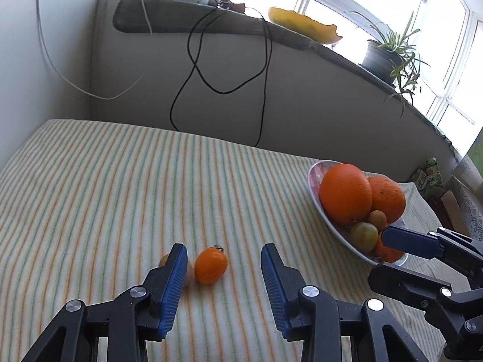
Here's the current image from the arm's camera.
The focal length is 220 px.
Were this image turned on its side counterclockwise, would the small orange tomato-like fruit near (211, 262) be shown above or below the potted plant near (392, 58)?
below
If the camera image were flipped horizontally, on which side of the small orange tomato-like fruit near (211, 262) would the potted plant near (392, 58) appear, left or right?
left
